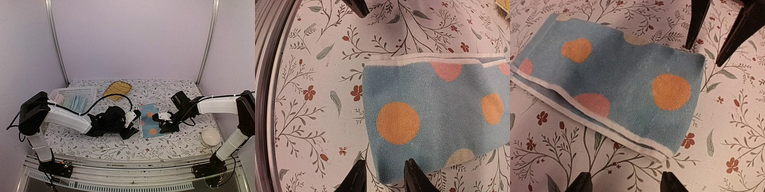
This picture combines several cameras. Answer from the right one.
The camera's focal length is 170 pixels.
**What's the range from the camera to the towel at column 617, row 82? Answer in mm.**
approximately 182 millimeters

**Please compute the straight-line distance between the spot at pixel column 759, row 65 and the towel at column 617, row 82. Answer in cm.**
approximately 23.1 centimeters

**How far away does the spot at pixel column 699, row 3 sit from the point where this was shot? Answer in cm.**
approximately 12.0 centimeters

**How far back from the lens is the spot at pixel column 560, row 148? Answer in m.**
approximately 0.161 meters

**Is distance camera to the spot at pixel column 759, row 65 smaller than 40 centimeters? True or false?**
true

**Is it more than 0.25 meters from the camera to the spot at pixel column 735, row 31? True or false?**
false

